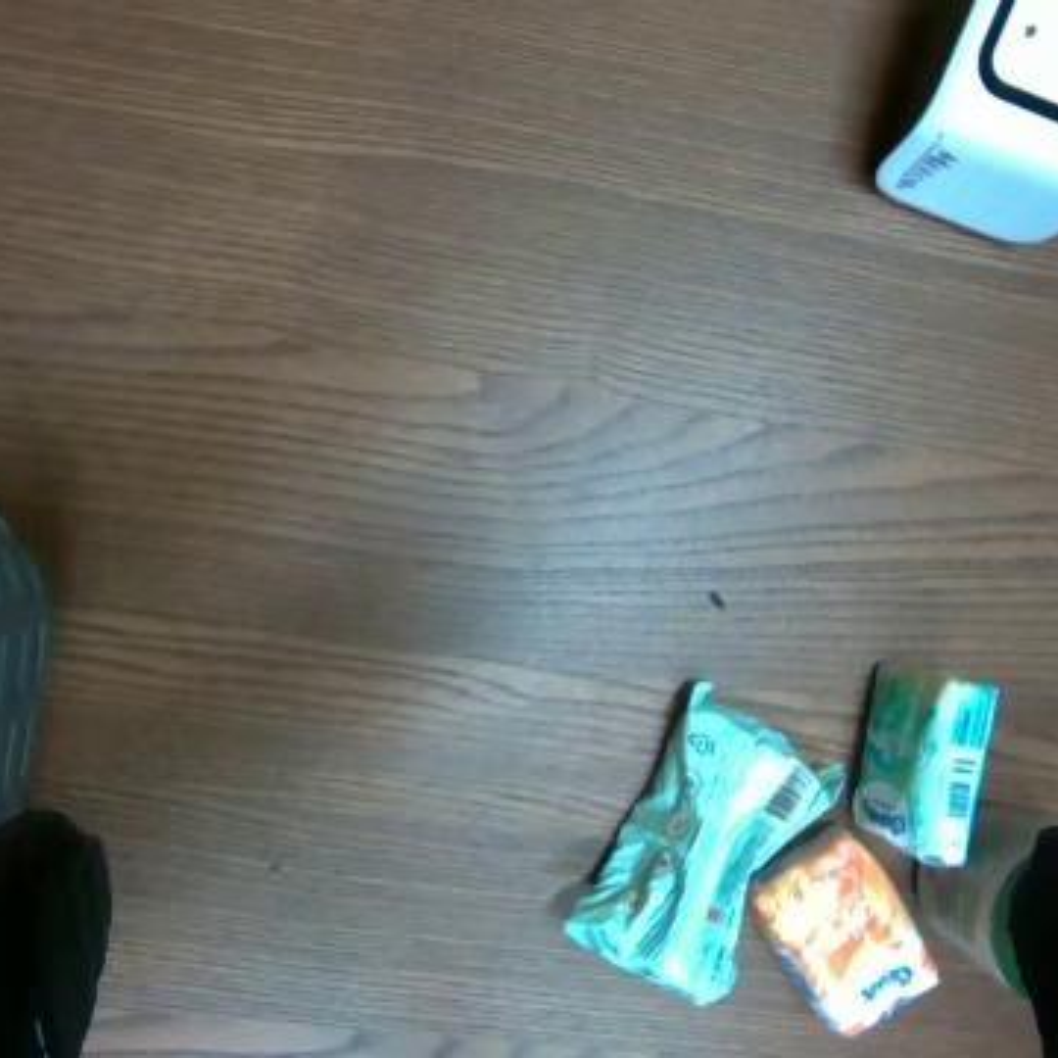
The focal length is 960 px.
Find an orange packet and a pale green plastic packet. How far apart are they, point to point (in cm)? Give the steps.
Orange packet: pixel (830, 912), depth ≈ 40.5 cm
Pale green plastic packet: pixel (739, 792), depth ≈ 39.7 cm
Gap in the image plane ≈ 6.7 cm
Depth gap = 40.5 − 39.7 = 0.8 cm
Straight-line distance = √(gap in the image plane² + depth gap²) = √(6.7² + 0.8²) = 6.7 cm
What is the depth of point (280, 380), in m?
0.401
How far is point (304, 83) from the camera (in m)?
0.404
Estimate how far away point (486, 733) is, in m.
0.411
